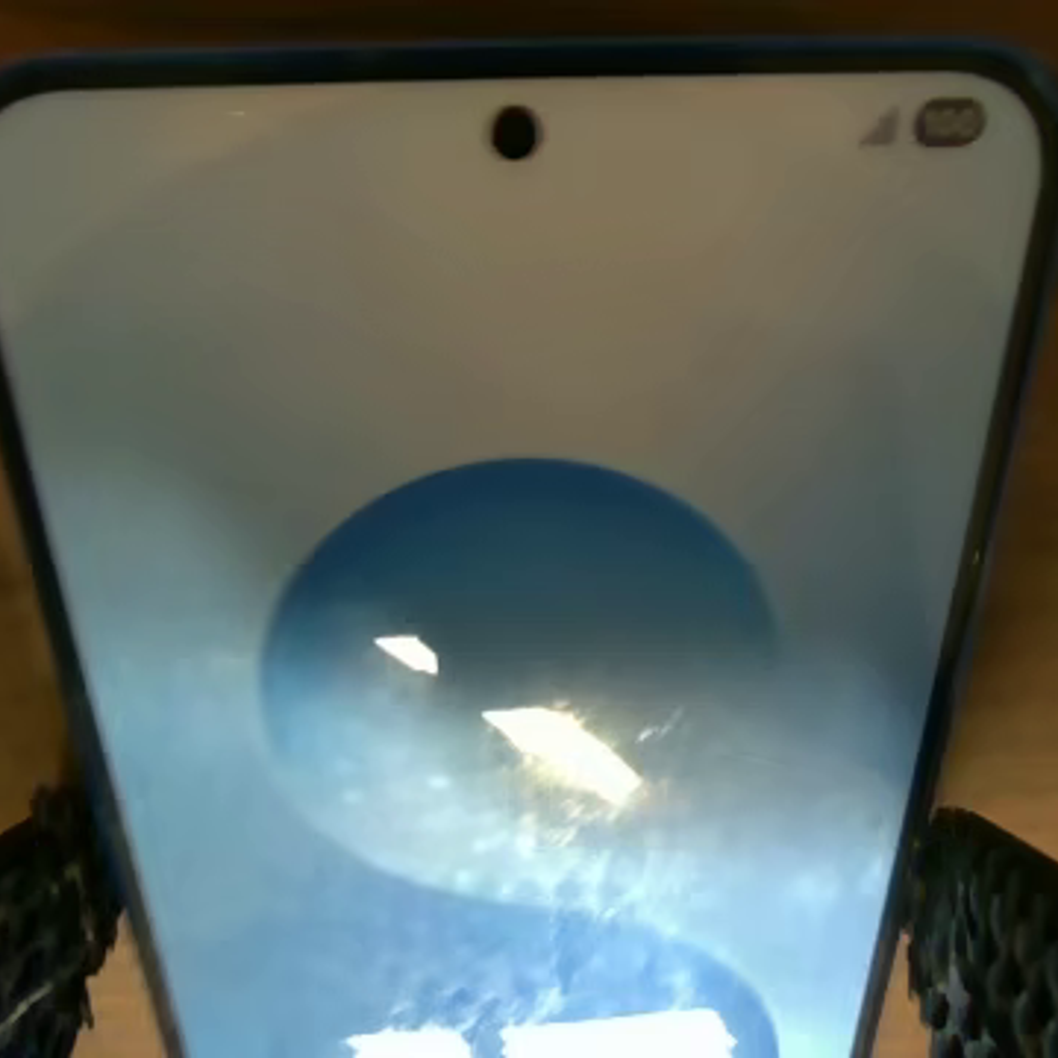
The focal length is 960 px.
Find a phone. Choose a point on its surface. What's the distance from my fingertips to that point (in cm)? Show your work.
Where the fingertips would meet: at (499, 868), depth: about 9.5 cm
Phone: at (506, 342), depth: about 6.6 cm
Forward = object depth - fingertip depth = 6.6 - 9.5 = -2.9 cm
Right of the fingertips: about 0.1 cm
Down from the fingertips: about -4.7 cm
Straight-line distance = sqrt(forward^2 + right^2 + down^2) = sqrt((-2.9)^2 + 0.1^2 + (-4.7)^2) = 5.5 cm
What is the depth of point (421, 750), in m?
0.080
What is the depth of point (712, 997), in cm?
9.3
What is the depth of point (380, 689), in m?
0.078
